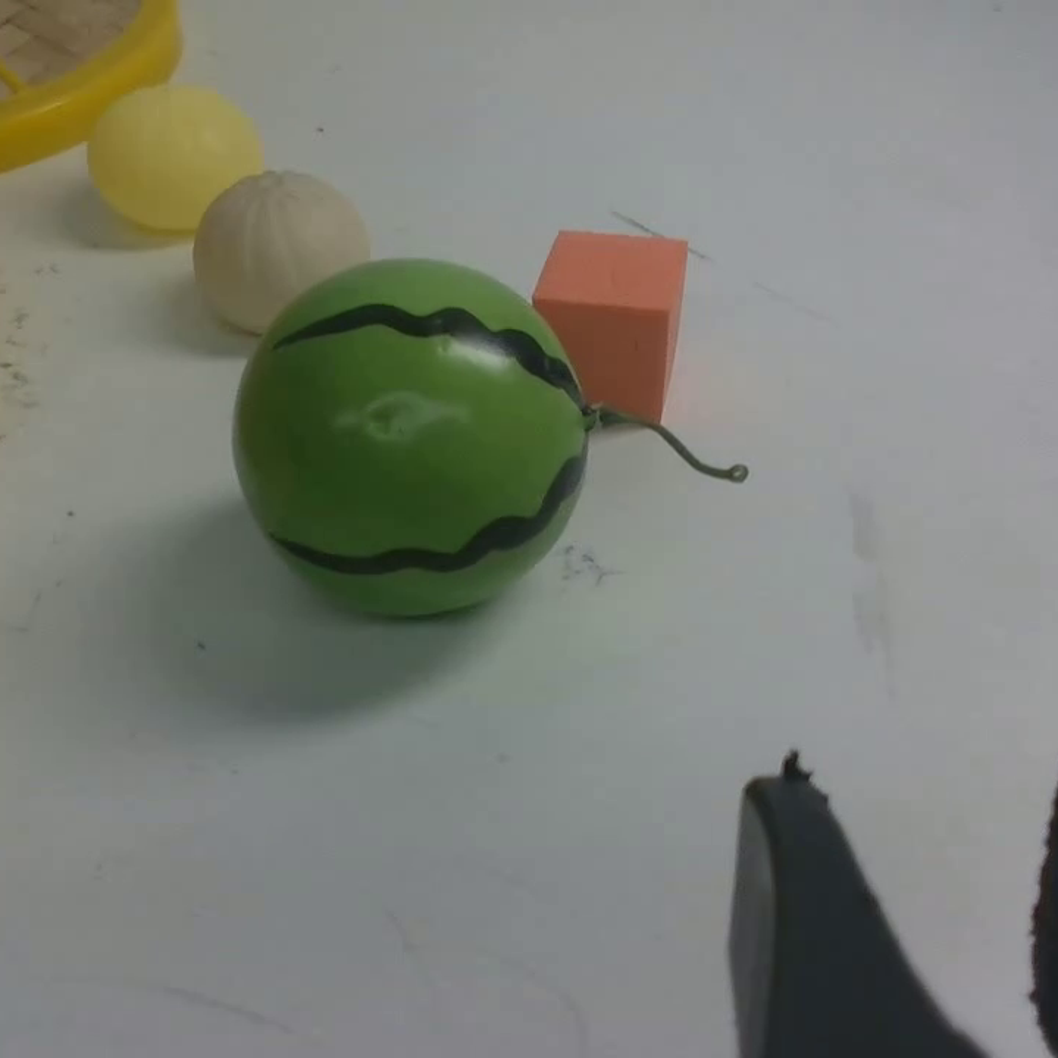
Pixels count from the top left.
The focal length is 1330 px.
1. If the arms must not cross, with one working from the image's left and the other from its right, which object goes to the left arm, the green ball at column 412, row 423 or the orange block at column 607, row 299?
the green ball
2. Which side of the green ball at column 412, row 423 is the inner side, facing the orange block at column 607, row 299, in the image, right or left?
right
